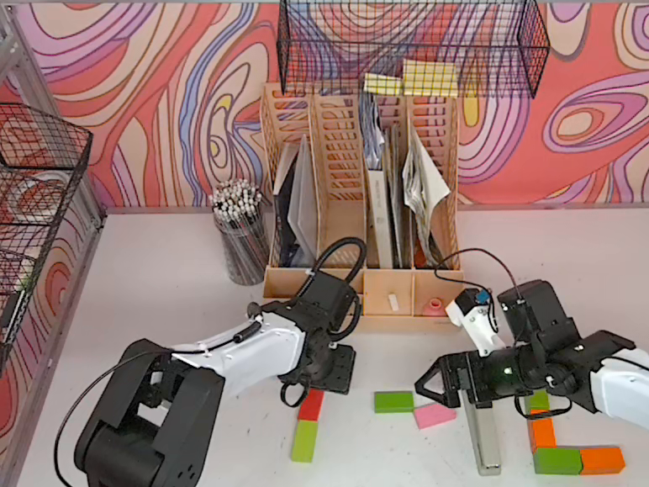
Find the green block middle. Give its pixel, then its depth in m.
(385, 400), 0.959 m
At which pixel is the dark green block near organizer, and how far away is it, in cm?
(547, 462), 90.2 cm
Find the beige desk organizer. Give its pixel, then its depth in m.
(368, 187), 0.876 m
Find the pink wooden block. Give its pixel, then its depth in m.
(427, 417), 0.940 m
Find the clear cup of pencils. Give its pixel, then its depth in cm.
(240, 212), 97.5 cm
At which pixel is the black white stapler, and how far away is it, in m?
(484, 420), 0.906 m
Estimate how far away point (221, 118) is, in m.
1.115
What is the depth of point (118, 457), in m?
0.514
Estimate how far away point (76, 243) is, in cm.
121.2
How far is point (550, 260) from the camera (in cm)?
115.9
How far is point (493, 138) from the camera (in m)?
1.158
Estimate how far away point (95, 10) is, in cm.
94.6
